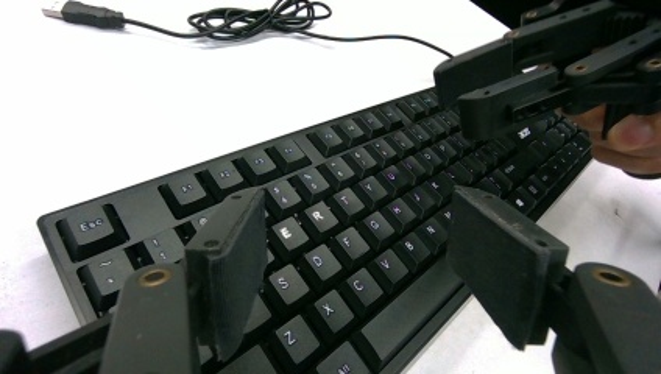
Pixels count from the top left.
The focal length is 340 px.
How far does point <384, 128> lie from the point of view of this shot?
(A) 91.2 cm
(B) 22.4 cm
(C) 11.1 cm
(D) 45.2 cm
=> (B)
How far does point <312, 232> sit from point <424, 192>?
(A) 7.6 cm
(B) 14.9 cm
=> (A)
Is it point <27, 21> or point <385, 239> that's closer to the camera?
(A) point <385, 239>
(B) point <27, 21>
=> (A)
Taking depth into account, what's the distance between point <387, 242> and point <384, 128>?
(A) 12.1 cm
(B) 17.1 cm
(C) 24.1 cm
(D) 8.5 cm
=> (D)
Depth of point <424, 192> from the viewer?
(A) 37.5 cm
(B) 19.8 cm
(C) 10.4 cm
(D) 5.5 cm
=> (B)
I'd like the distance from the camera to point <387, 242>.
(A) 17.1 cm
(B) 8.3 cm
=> (A)
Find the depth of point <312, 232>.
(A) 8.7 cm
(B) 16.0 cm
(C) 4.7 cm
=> (B)
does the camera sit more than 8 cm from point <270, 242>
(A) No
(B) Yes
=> (B)
